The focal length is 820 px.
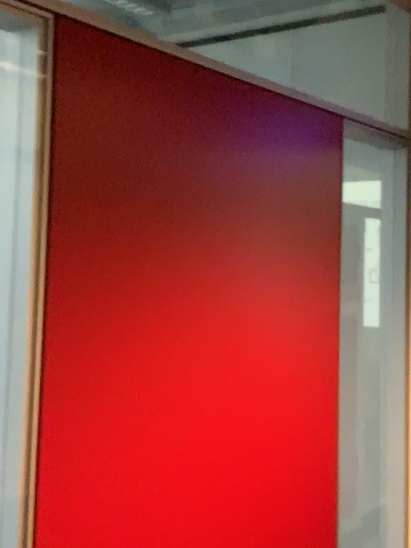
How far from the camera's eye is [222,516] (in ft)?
5.92

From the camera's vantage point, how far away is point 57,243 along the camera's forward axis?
4.56 feet

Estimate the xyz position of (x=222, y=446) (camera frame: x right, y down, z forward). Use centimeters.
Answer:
(4, 37, 180)

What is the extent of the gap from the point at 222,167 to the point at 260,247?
0.23 metres

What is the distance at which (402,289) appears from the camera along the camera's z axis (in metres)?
2.64

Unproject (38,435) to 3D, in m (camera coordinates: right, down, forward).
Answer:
(-0.27, 0.26, 1.38)

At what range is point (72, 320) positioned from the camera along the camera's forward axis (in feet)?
4.69

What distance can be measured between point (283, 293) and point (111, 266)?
0.59m

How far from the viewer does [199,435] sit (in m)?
1.73

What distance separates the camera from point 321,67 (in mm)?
2667

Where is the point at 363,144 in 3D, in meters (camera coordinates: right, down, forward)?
(0.49, -0.40, 2.54)

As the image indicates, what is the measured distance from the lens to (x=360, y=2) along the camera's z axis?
2.79 meters

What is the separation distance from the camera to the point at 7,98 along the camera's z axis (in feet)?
4.66

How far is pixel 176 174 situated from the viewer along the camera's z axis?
5.41ft
